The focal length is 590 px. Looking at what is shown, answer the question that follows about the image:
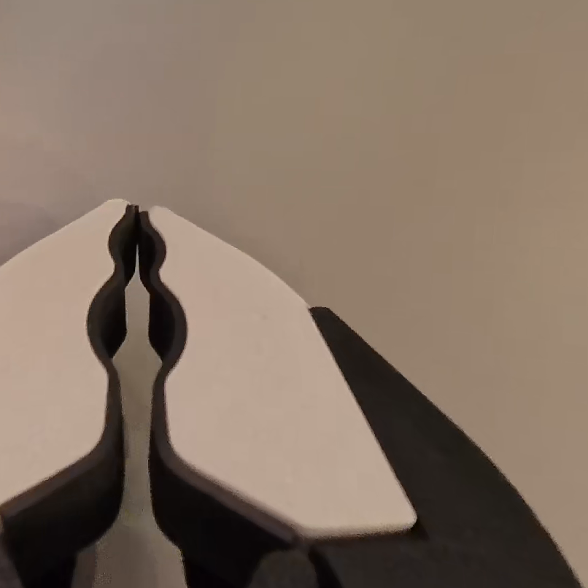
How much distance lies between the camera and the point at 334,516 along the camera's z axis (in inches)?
2.81

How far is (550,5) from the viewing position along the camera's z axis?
0.268 metres

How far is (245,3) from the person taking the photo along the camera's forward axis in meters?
0.217

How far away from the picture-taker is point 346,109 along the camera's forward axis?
0.216 meters

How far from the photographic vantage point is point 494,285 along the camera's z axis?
0.210 m

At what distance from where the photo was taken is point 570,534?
0.622ft

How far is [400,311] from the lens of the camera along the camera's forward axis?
195 mm

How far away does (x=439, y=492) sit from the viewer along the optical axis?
3.04 inches

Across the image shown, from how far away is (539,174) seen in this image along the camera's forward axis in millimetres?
233
